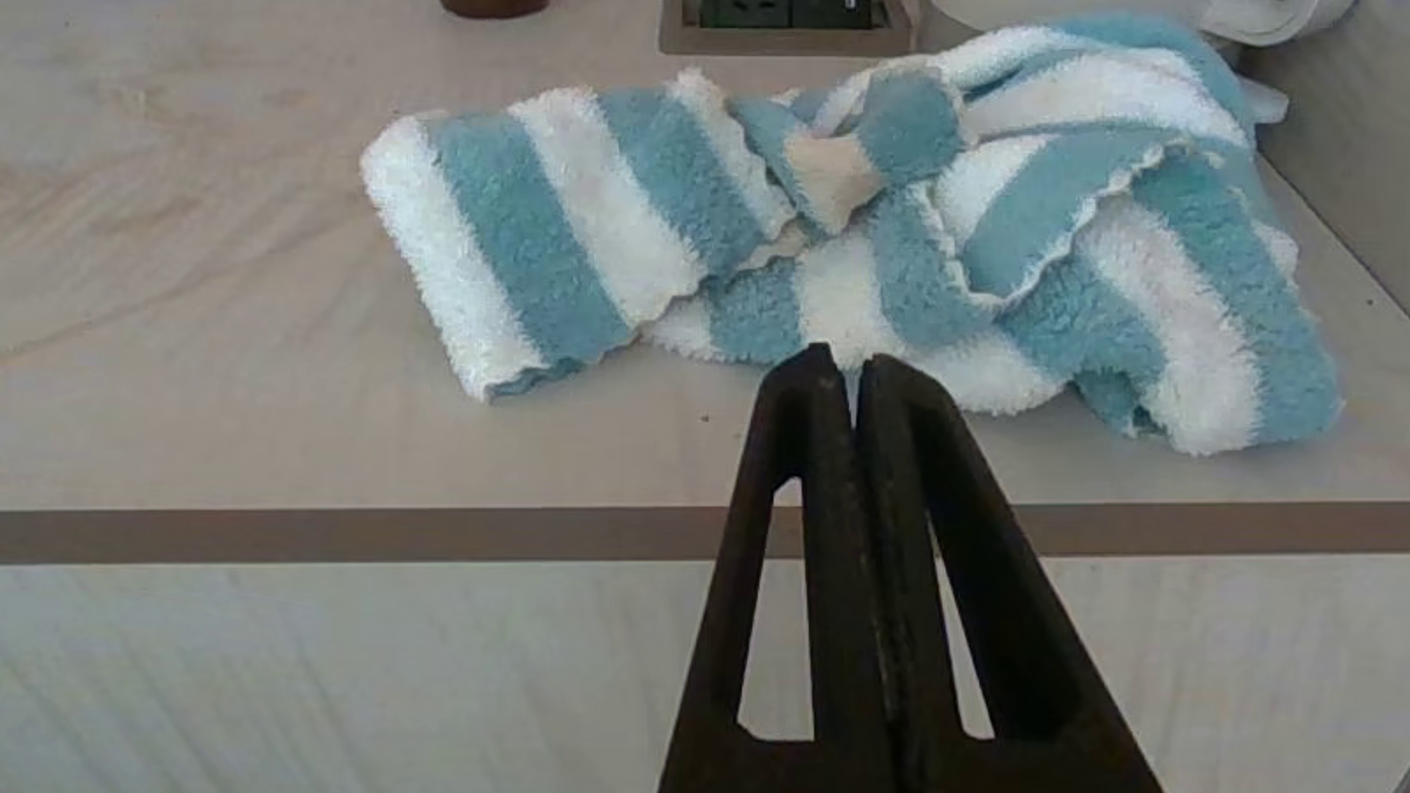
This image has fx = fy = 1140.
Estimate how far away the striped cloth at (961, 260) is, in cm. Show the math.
Actual size ≈ 26.8 cm
Opposite edges: (440, 329), (1272, 219)
Size in the image = √((1272 − 440)² + (329 − 219)²) = 839 px
Distance from the camera = focal length × actual size / size in the image = 1140 × 26.8 / 839 = 36.4 cm
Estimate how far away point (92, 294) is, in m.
0.423
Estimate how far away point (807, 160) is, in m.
0.380
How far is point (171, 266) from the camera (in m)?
0.441
